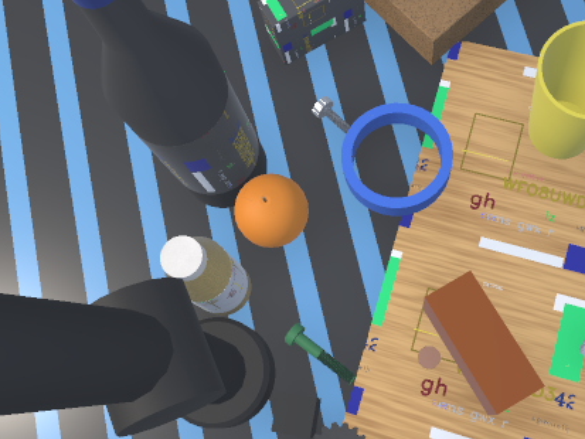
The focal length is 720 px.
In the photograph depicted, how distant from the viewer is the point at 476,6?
2.018 ft

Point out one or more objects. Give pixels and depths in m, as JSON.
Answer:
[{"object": "bolt", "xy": [317, 351], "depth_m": 0.580}]

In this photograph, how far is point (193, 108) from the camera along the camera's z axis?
46.3 cm

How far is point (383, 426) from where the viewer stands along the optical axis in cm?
57.0

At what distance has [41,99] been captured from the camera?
69.8 centimetres

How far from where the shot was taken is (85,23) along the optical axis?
71.3 centimetres

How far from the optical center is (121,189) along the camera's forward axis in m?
0.66
